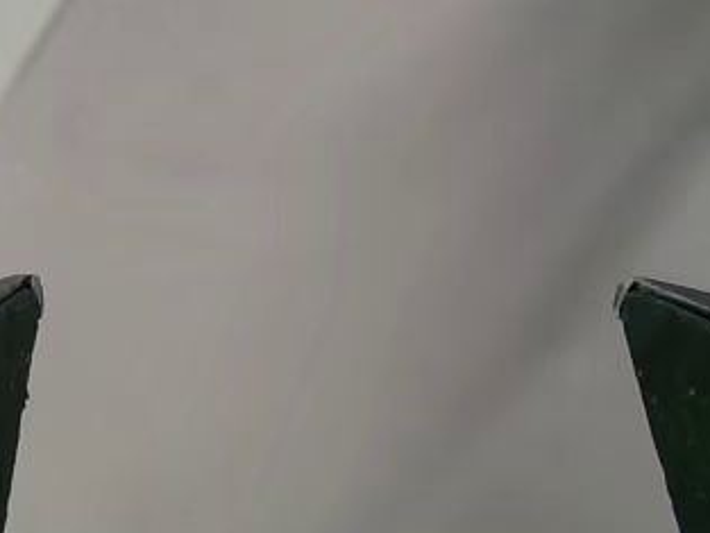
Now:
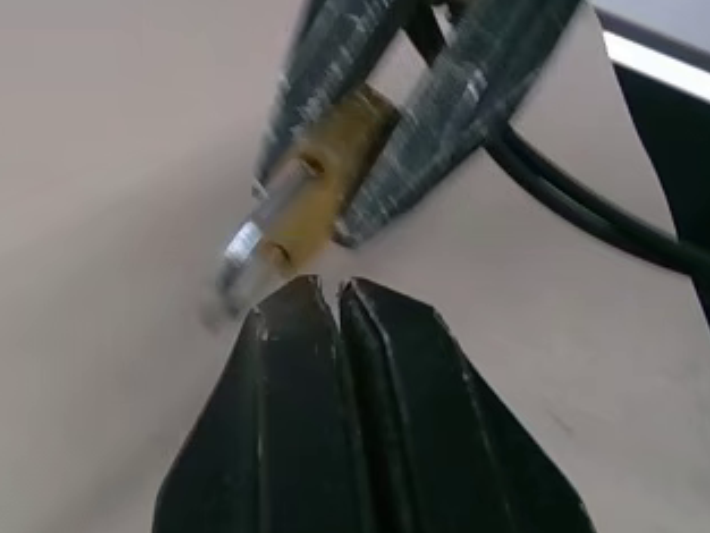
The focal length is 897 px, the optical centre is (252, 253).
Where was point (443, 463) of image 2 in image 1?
on the gripper
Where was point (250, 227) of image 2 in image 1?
moved
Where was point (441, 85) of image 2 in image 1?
moved
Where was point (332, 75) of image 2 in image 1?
moved
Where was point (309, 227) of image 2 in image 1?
moved
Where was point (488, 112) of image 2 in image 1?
moved
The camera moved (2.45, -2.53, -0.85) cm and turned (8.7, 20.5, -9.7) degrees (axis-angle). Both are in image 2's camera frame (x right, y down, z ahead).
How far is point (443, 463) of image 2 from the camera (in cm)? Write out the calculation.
Same point in image 1: it moves with the camera, so can't triangulate
Depth ≈ 6.7 cm
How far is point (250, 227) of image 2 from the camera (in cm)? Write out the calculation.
Same point in image 1: it moved, so can't triangulate
Depth ≈ 12.7 cm
